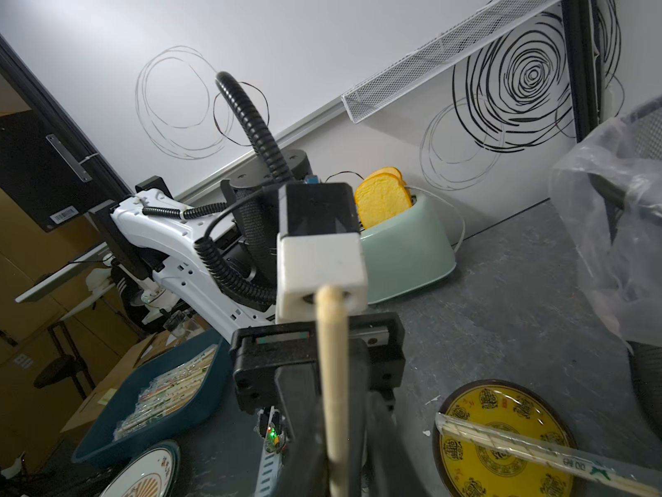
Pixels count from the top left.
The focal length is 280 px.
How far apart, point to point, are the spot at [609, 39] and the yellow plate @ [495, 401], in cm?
~67.6 centimeters.
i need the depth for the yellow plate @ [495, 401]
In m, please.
~0.350 meters.
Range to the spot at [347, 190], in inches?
~4.1 inches.
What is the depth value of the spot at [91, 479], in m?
~0.626 meters.
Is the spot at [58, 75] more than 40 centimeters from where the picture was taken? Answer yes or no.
Yes.
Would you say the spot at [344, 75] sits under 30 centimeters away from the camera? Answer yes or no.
No.
